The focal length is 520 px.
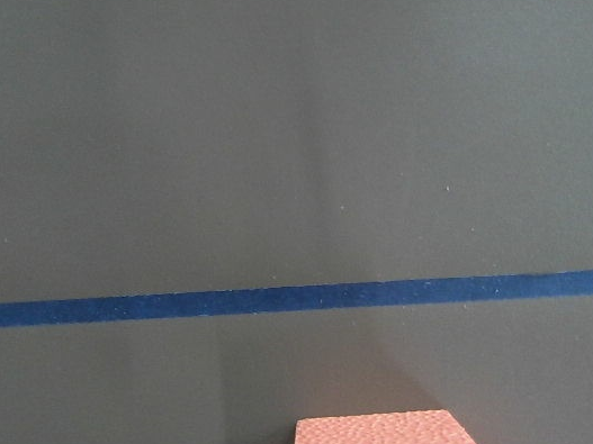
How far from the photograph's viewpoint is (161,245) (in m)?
0.215

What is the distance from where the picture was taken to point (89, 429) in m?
0.212

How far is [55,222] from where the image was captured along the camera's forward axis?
0.218 metres

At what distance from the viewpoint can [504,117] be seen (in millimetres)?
213

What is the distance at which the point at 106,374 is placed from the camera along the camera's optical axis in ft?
0.699

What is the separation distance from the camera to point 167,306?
0.214 m

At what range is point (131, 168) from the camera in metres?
0.218

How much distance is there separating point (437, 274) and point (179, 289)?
0.105 m

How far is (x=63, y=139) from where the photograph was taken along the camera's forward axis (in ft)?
0.721

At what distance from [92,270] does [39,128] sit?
0.210 ft

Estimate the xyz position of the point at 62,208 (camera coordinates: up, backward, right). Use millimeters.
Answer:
(6, -218, -97)

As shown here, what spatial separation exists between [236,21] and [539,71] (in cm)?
12.7

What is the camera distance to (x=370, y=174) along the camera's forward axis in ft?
0.700

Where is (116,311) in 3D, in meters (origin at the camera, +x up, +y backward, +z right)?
(-0.037, -0.214, -0.073)

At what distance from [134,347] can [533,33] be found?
0.209 m

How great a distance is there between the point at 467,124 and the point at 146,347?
159 mm

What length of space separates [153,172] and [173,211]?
19 millimetres

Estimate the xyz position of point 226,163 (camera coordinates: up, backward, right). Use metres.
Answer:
(0.024, -0.216, -0.029)
